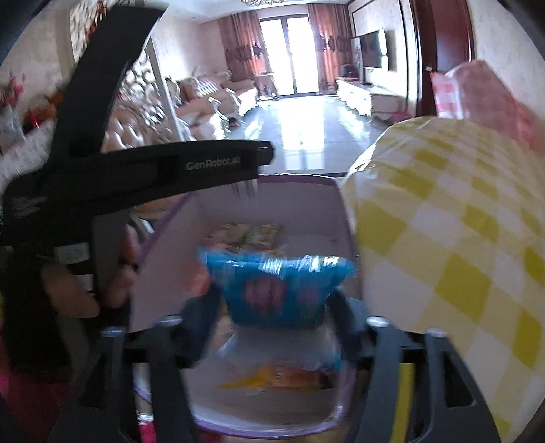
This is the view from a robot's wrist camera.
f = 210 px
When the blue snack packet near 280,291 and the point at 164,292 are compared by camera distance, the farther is the point at 164,292.
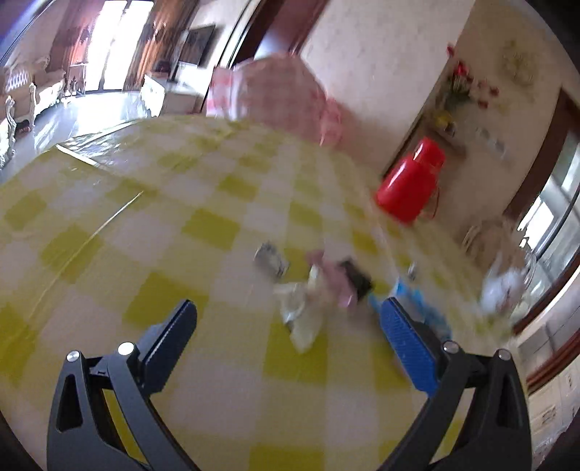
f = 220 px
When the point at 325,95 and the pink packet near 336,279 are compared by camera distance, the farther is the point at 325,95.
